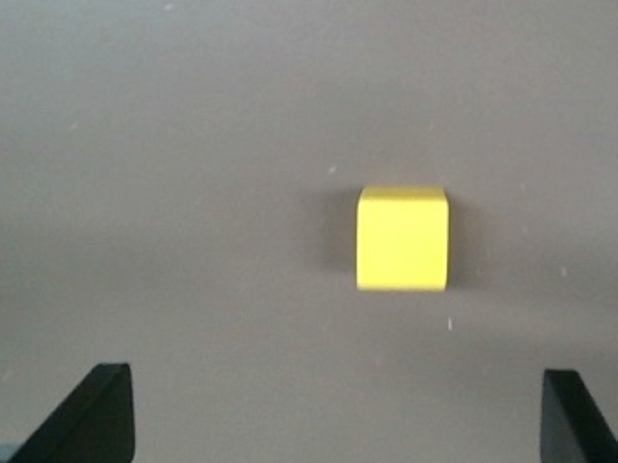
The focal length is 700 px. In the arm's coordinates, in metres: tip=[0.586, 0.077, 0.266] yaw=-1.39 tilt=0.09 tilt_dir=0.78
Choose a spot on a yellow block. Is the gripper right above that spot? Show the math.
Yellow block: pixel (404, 236)
Where the gripper would land: (387, 222)
Gap right in the image ≈ 0.010 m
Gap up in the image ≈ -0.008 m
Image right, in the arm's axes = (cos(yaw), sin(yaw)) = (cos(-1.39), sin(-1.39)) = (0.180, -0.984)
Image up, in the arm's axes = (-sin(yaw), cos(yaw)) = (0.984, 0.180)
Move = gap right × image right + gap up × image up = 0.010 × (0.180, -0.984) + (-0.008) × (0.984, 0.180) = (-0.006, -0.011) m
Goal = tip + move = (0.586, 0.077) + (-0.006, -0.011) = (0.580, 0.066) m
Length of the move = √((-0.006)² + (-0.011)²) = 0.013 m
Lined up (within 0.02 m)? 0.013 < 0.02, so yes
